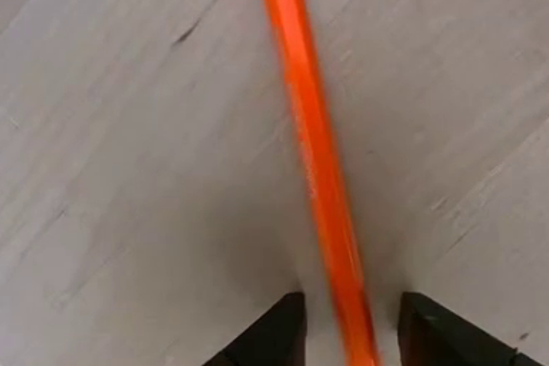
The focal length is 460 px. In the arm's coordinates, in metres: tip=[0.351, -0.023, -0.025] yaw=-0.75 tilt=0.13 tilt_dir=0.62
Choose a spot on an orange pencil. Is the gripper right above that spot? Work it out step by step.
Orange pencil: pixel (323, 215)
Going straight down, the gripper lands at: (341, 312)
Offset right in the image ≈ -0.006 m
Offset up in the image ≈ 0.027 m
Image right, in the arm's axes = (cos(yaw), sin(yaw)) = (cos(-0.75), sin(-0.75)) = (0.732, -0.682)
Image up, in the arm's axes = (-sin(yaw), cos(yaw)) = (0.682, 0.732)
Move = offset right × image right + offset up × image up = -0.006 × (0.732, -0.682) + 0.027 × (0.682, 0.732) = (0.014, 0.024) m
Goal = tip + move = (0.351, -0.023) + (0.014, 0.024) = (0.365, 0.001) m
Length of the move = √(0.014² + 0.024²) = 0.028 m
Lined up (within 0.02 m)? 0.028 ≥ 0.02, so no
